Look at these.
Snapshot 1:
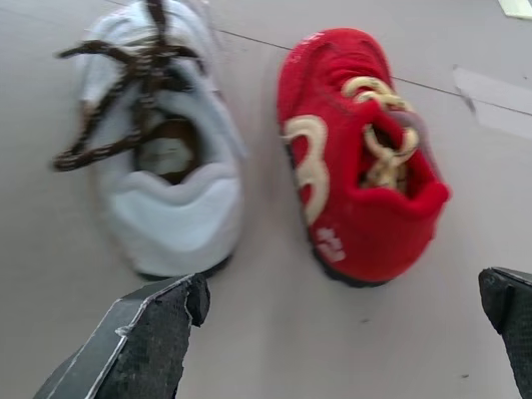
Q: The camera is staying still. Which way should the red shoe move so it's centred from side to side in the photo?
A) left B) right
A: A
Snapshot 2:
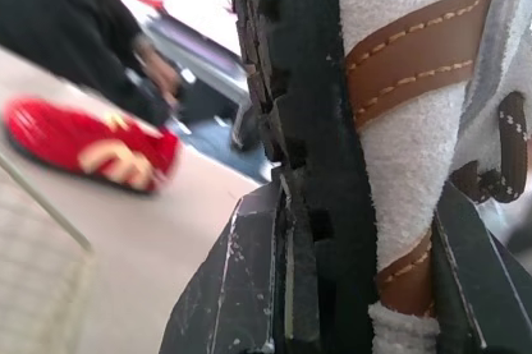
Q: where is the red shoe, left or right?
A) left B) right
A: A
